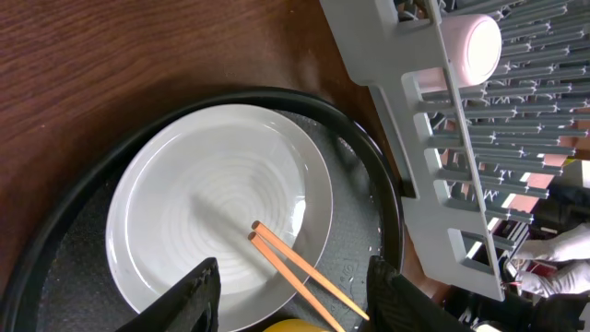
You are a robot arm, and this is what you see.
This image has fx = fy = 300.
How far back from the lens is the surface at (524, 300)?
44.2 cm
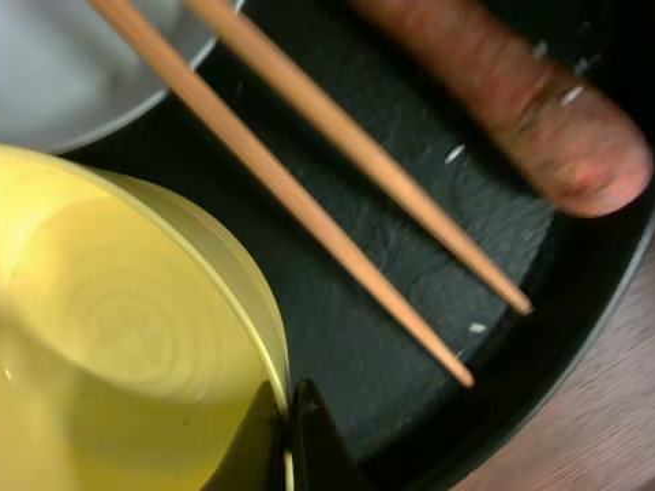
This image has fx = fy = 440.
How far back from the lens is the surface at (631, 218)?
15.6 cm
